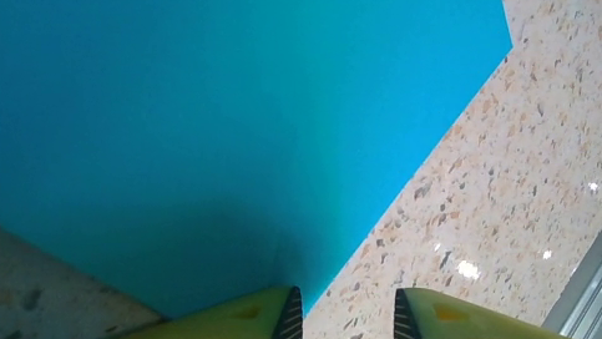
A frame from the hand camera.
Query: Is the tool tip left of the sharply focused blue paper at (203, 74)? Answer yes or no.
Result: no
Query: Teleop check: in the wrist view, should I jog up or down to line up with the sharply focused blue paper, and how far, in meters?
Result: 0.049 up
